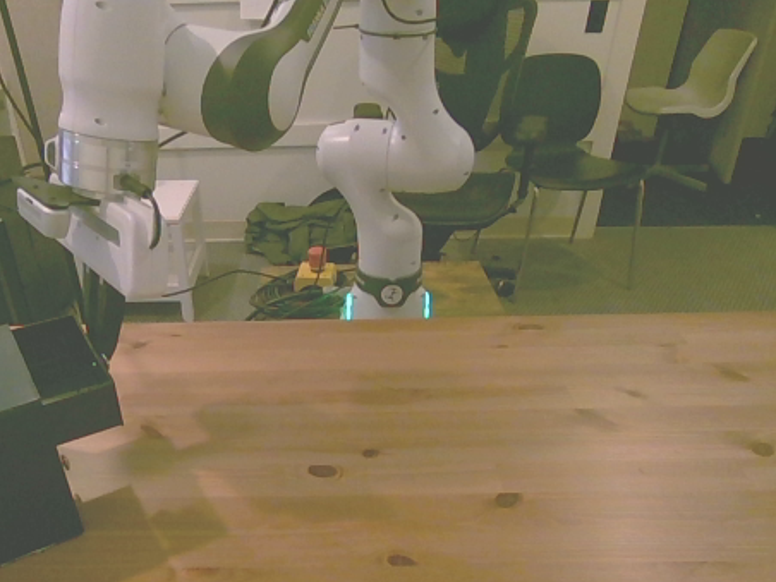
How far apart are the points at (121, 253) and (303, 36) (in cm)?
25.8
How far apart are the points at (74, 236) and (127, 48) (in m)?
0.192
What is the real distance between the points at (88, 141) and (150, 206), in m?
0.079
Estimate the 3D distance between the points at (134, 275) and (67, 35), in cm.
19.7
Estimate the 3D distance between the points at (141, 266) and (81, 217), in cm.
11.9
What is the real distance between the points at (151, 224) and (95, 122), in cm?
9.8
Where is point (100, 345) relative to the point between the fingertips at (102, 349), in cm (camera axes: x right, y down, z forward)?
0.5, -0.3, -2.5
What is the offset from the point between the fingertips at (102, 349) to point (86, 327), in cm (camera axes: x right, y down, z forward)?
-1.4, -2.3, -0.7
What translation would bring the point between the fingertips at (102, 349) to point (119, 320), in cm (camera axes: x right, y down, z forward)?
2.6, -2.8, -3.1
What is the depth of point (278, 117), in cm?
59.0
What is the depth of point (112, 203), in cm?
57.4
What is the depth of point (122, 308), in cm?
65.3
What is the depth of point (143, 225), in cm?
55.6
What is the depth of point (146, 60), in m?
0.548
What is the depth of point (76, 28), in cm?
52.7
